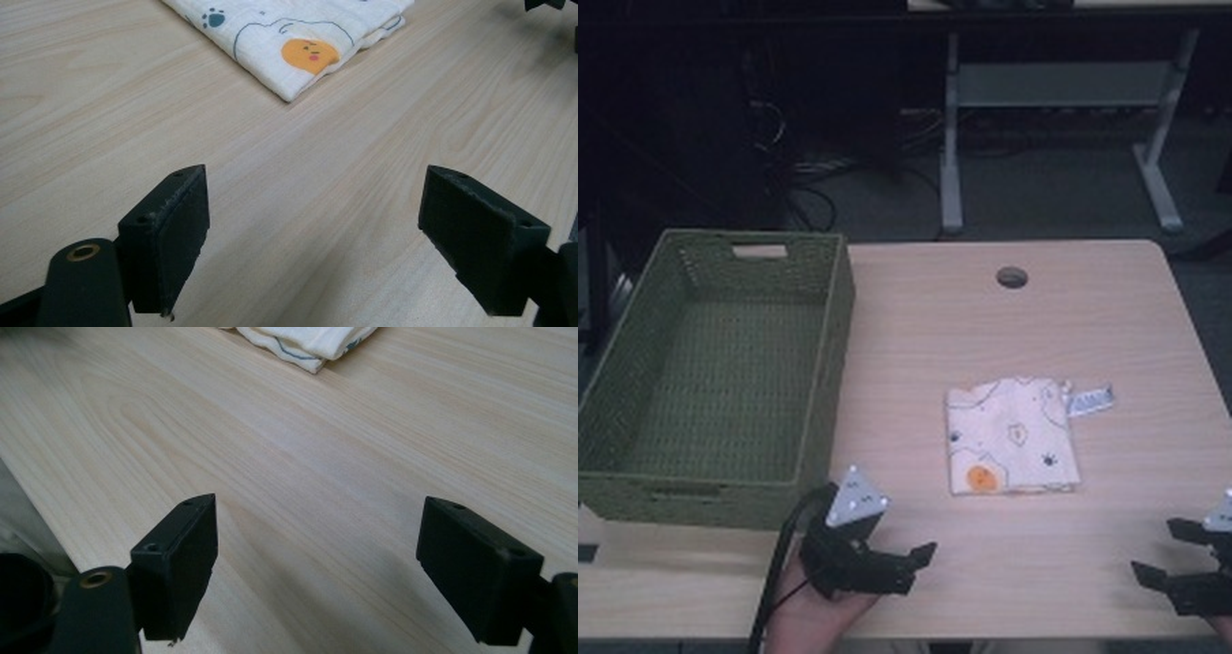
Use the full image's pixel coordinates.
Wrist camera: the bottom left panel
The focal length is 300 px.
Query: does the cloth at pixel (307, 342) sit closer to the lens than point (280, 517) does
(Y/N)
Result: N
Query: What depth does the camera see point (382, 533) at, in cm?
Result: approximately 12 centimetres
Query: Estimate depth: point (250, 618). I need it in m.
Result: approximately 0.12 metres
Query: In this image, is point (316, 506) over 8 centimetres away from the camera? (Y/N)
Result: Y
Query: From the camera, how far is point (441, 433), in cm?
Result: approximately 14 centimetres
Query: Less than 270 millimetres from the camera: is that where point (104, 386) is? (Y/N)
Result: Y
